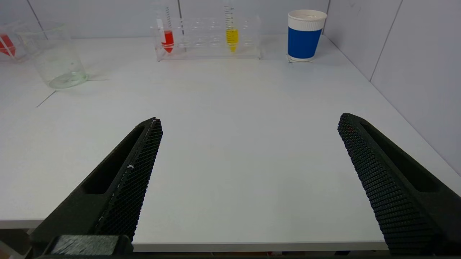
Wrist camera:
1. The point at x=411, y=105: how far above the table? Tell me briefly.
Relative to the table, the height of the point at x=411, y=105 is 0.022 m.
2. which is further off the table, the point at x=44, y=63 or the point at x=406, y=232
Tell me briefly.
Of the point at x=44, y=63 and the point at x=406, y=232, the point at x=406, y=232 is higher.
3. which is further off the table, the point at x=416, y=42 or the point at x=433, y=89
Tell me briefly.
Of the point at x=416, y=42 and the point at x=433, y=89, the point at x=416, y=42 is higher.
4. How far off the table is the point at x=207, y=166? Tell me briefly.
The point at x=207, y=166 is 0.000 m above the table.
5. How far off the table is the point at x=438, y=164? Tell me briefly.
The point at x=438, y=164 is 0.000 m above the table.
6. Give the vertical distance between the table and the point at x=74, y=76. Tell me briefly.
The point at x=74, y=76 is 0.016 m above the table.
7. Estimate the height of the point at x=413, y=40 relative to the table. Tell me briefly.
The point at x=413, y=40 is 0.097 m above the table.
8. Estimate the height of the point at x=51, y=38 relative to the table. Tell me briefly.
The point at x=51, y=38 is 0.090 m above the table.
